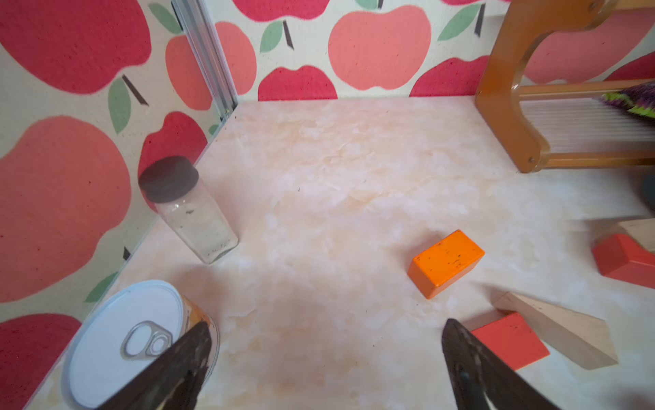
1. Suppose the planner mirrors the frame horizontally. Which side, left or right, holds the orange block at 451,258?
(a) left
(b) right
a
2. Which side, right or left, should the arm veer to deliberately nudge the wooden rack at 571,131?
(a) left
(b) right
b
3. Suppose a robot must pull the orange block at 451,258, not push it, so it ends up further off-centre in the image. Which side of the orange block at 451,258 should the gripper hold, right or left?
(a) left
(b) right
b
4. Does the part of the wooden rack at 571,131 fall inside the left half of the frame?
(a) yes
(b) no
b
